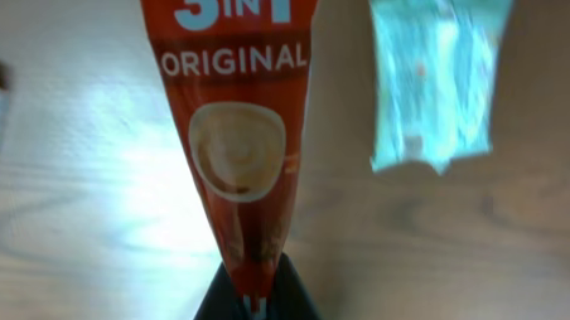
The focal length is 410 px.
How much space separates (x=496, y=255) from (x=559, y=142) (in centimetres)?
11.9

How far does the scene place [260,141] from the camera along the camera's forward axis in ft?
0.225

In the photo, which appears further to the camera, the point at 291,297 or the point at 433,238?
the point at 433,238

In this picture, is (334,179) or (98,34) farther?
(334,179)

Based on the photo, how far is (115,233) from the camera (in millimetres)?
322

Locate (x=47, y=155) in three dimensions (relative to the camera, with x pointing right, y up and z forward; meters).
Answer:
(-0.171, 0.003, 0.278)

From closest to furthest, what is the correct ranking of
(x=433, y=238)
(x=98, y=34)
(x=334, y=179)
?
(x=98, y=34) → (x=334, y=179) → (x=433, y=238)

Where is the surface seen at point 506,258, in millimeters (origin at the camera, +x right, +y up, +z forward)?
(205, -92, 405)

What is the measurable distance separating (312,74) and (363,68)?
36 millimetres

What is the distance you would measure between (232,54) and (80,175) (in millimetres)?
270

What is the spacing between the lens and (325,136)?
306 mm

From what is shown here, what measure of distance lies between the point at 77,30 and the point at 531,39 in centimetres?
30.2

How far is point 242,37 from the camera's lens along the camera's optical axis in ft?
0.208

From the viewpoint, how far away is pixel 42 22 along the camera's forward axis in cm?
23.3

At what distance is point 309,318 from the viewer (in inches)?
2.64

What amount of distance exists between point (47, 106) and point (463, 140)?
29.0cm

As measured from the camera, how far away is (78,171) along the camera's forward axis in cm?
28.9

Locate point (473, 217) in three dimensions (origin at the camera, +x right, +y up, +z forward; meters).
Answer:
(0.161, -0.049, 0.371)

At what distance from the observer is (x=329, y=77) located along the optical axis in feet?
0.925

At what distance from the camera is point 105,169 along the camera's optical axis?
29.1cm

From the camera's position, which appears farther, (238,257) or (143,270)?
(143,270)

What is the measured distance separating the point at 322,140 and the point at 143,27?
14.8 cm

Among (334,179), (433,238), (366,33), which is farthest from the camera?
(433,238)
